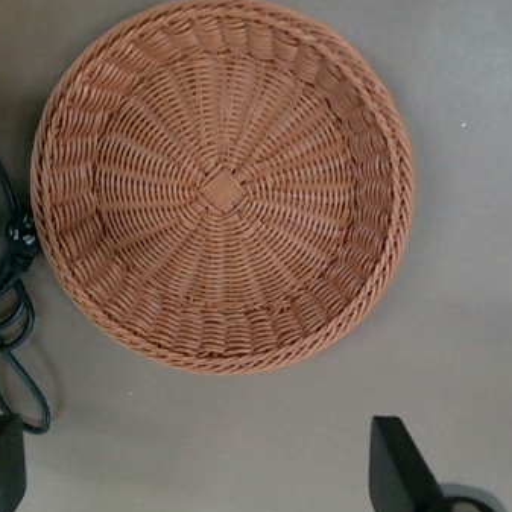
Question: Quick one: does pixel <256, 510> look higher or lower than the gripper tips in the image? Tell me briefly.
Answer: In the image, pixel <256, 510> appears lower than the gripper tips.

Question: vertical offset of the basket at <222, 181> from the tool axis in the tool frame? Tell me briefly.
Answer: It's 4 cm up.

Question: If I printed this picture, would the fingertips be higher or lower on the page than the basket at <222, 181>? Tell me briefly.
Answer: In the picture, the fingertips appear lower than the basket at <222, 181>.

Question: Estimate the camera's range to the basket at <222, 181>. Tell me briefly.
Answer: Depth: 49 cm.

